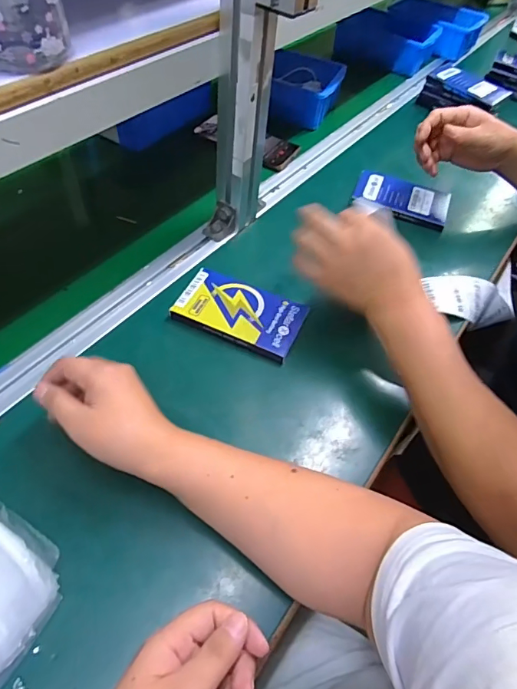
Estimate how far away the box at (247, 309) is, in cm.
49.4
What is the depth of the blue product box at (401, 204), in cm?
65.0
